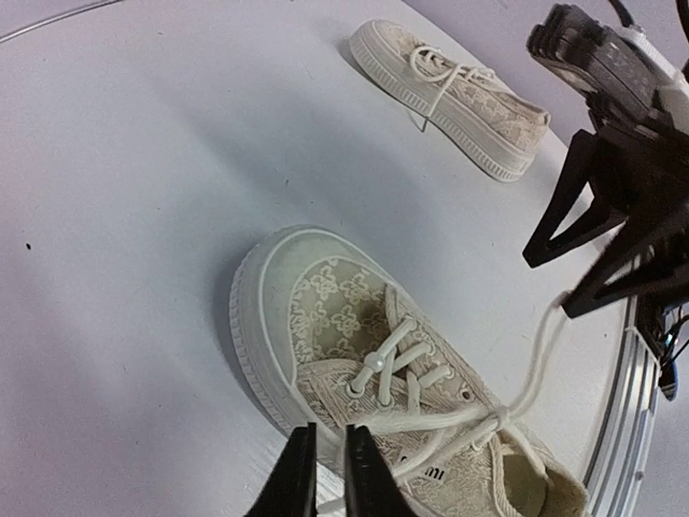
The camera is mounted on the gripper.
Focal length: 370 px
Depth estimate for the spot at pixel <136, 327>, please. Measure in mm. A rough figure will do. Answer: 185mm
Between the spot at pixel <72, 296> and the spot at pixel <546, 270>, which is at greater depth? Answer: the spot at pixel <546, 270>
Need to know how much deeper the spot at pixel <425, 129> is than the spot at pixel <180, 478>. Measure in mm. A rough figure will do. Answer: 216mm
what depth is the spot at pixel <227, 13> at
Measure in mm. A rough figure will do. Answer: 360mm
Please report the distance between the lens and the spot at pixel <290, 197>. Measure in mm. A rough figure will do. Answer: 266mm
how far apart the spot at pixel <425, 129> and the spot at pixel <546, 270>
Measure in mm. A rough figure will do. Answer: 198mm
